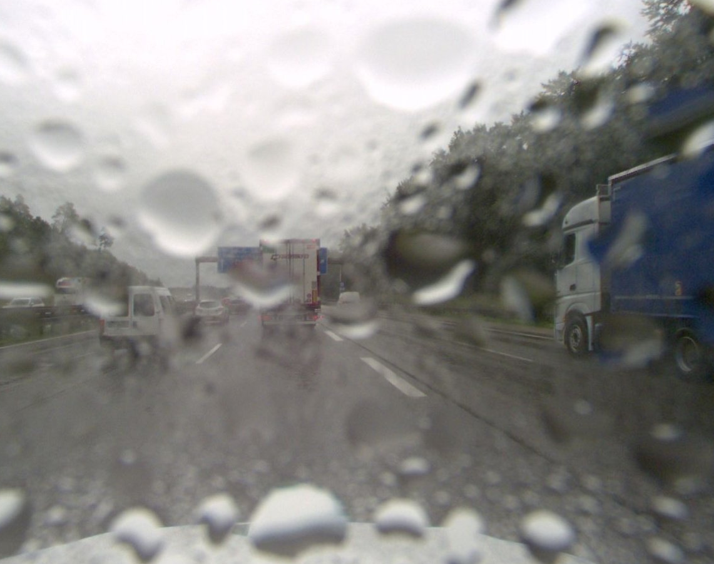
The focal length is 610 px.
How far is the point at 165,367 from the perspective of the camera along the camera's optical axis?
15071mm

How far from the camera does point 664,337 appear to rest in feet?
38.9

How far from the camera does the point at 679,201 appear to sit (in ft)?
37.8

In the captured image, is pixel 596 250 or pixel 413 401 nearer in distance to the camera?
pixel 413 401

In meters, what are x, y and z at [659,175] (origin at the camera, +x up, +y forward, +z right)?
(1.92, 12.09, 5.40)

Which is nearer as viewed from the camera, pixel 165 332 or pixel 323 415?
pixel 165 332

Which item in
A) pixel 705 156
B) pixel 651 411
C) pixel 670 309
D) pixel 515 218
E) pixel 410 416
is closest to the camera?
pixel 410 416

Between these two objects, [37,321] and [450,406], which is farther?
[37,321]

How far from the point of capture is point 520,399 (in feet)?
30.1

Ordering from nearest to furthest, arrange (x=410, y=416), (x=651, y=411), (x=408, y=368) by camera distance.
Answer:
(x=410, y=416) < (x=651, y=411) < (x=408, y=368)

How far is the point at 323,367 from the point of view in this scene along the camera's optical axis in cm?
2576

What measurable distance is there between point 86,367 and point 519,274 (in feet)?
200

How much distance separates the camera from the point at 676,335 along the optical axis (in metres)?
11.6

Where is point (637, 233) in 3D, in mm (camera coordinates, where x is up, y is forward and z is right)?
(911, 12715, 5284)

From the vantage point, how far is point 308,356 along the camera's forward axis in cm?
2566

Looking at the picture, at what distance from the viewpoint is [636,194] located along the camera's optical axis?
12782mm

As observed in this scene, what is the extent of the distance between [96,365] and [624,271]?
487 inches

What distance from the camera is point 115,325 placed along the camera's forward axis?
48.7 feet

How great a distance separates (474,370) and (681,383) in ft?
11.1

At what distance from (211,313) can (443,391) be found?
2611 cm

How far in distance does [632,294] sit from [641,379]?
2095 mm

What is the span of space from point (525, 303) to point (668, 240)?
30204 millimetres

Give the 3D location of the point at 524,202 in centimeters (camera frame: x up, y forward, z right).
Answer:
(578, 4740, 1192)
